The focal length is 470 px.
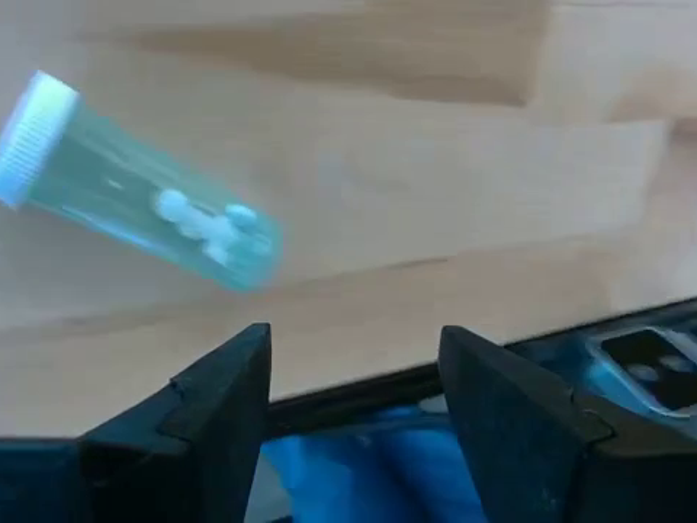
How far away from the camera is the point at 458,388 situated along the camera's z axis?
9.5cm

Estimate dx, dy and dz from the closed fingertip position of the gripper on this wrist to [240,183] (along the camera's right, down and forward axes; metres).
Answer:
(-0.035, -0.042, 0.023)

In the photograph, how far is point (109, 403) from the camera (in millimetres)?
151

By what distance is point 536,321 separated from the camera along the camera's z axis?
0.739 feet

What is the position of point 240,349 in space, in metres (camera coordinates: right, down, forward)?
(-0.021, 0.017, 0.088)

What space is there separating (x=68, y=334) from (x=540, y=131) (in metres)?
0.168

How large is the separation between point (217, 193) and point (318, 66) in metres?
0.045

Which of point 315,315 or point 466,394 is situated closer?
point 466,394

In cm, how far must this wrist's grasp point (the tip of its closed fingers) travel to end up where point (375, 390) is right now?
9.5

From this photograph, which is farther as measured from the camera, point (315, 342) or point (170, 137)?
point (315, 342)

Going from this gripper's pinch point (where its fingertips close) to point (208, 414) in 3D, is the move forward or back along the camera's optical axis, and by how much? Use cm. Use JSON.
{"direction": "back", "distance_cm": 4.7}

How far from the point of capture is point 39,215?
11.5cm

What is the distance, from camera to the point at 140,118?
0.114m

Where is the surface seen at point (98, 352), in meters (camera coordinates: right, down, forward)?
(-0.078, 0.028, 0.141)

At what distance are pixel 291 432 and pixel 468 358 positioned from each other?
115mm

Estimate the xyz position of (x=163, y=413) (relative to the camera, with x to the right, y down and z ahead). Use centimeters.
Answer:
(-2.5, 2.1, 6.3)

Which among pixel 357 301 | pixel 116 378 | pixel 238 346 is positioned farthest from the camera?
pixel 357 301

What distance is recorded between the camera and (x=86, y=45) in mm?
102

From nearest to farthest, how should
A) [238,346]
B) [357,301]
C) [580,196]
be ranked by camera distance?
[238,346], [357,301], [580,196]

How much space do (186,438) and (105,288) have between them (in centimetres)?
9.1

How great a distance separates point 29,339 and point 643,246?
255 millimetres

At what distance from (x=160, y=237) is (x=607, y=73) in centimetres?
16.0

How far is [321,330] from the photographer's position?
0.569 ft

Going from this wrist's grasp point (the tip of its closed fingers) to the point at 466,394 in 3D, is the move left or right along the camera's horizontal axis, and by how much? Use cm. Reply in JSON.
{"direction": "right", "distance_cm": 1.9}

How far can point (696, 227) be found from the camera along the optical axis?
24.0 cm

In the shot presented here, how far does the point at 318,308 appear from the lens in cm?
16.8
